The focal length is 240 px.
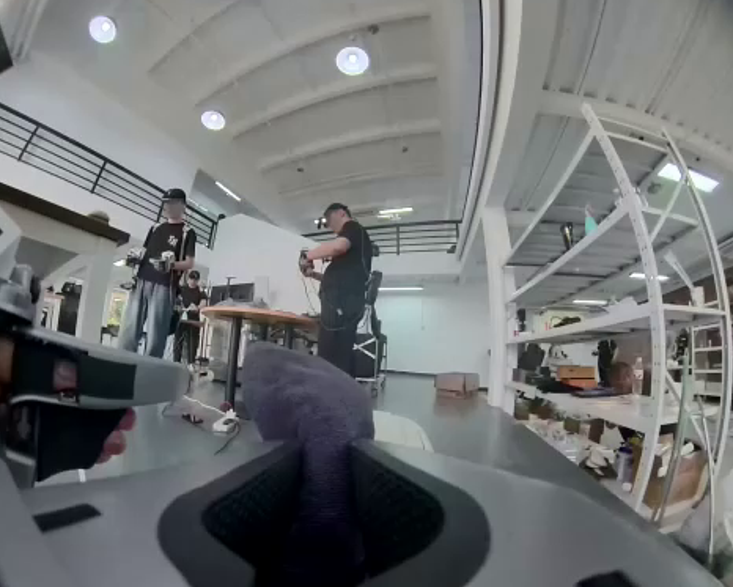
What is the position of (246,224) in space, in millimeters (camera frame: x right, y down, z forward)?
(-2736, -1683, 5020)

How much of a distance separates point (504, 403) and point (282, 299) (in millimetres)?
3764

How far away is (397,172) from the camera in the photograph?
688.6 cm

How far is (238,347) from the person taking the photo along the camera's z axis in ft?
5.08

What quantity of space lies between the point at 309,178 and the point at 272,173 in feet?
3.78

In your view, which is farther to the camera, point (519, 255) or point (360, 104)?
point (360, 104)

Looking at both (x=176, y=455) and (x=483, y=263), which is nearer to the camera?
(x=176, y=455)

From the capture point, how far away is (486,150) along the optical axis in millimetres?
2378

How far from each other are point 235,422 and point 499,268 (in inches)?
117.79

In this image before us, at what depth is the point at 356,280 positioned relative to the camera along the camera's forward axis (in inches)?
65.89

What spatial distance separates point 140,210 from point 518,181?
21.250 ft

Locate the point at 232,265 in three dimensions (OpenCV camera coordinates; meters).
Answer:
(-2.951, -0.695, 4.743)

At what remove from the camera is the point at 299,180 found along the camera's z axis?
23.474 ft

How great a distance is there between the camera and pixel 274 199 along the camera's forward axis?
298.42 inches

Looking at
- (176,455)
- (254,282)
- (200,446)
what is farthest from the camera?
(254,282)

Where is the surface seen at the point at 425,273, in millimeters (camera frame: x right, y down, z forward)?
(1314, -462, 5351)

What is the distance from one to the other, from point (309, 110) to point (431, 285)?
5.27 meters

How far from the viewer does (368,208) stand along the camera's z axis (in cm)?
849.5

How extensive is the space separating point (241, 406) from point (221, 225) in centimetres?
521.0

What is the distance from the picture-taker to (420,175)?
271.76 inches

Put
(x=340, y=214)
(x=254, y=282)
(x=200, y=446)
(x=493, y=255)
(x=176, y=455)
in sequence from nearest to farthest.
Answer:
(x=176, y=455)
(x=200, y=446)
(x=340, y=214)
(x=493, y=255)
(x=254, y=282)

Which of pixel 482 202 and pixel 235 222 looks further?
pixel 235 222

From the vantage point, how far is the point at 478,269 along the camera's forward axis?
5.04 meters
